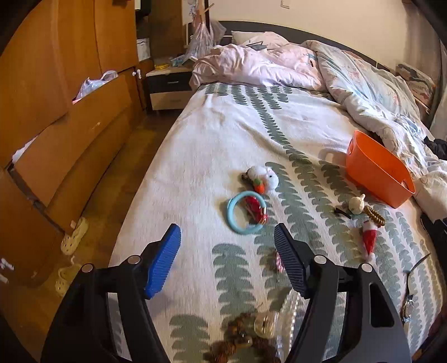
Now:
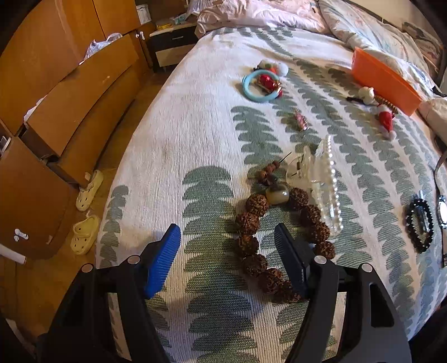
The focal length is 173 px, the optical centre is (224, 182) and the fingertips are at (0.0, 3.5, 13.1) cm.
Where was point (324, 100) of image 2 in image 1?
[310, 222]
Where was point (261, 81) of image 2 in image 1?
[247, 201]
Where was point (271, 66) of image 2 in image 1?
[261, 183]
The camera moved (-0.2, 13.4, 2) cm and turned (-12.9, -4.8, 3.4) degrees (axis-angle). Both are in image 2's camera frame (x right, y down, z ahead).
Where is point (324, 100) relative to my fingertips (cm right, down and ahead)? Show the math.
Same point in image 1: (310, 222)
Lens distortion: too large to triangulate
Depth ≈ 22.6 cm
Right of the camera ≈ 16.4 cm
Down from the camera ≈ -13.5 cm
From the fingertips = (right, down, depth) - fingertips = (16.4, -13.5, 22.6) - (0.0, 3.5, 13.1) = (16.4, -17.0, 9.5) cm
Is that point where the fingertips would close? no
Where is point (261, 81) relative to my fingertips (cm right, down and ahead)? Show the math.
Same point in image 1: (247, 201)
Lens distortion: too large to triangulate
Depth ≈ 24.4 cm
Right of the camera ≈ 6.1 cm
Down from the camera ≈ -16.5 cm
From the fingertips = (right, down, depth) - fingertips = (6.1, -16.5, 24.4) - (0.0, 3.5, 13.1) = (6.1, -20.0, 11.3) cm
Is that point where the fingertips would close? no
